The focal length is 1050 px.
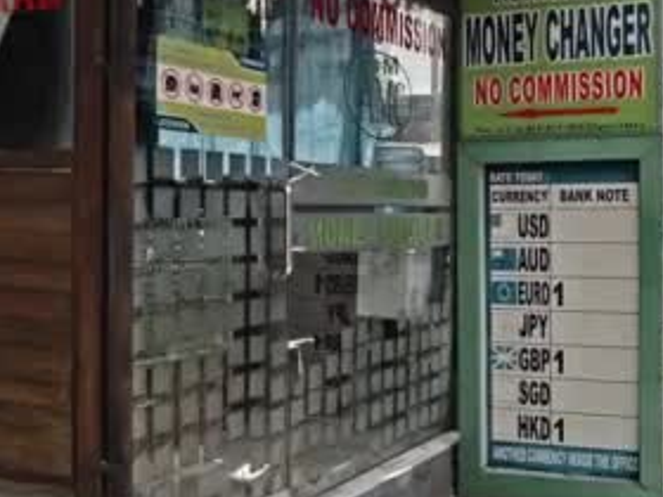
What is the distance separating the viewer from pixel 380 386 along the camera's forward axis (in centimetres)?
523

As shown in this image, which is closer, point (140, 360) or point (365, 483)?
point (140, 360)

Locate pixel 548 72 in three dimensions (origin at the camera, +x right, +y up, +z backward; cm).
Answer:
(111, 90, -529)

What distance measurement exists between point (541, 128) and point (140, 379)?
2572mm

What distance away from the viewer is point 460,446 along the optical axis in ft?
18.5

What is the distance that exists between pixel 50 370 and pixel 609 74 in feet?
9.99

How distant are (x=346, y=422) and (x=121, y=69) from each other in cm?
223

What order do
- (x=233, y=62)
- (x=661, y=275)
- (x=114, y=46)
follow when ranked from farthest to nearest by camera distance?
(x=661, y=275)
(x=233, y=62)
(x=114, y=46)

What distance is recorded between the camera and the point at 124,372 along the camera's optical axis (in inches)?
136

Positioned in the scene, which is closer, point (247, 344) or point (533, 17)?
point (247, 344)

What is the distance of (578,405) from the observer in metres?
5.37

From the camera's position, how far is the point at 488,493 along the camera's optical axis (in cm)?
558

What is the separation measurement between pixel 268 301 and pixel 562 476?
2020 millimetres

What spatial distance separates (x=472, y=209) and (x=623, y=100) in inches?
39.7

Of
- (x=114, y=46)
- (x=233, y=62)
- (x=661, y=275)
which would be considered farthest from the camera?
(x=661, y=275)

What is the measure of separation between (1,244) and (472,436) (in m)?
2.88

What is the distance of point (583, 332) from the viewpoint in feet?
17.6

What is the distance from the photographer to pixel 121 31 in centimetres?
339

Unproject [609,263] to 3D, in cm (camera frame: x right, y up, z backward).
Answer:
(142, -8, -527)

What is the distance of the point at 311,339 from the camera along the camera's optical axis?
4761 millimetres

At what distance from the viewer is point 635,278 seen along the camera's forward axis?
5.20 metres

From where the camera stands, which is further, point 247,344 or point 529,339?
point 529,339

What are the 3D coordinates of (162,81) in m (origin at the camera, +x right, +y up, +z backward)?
(-0.59, 0.59, -3.79)
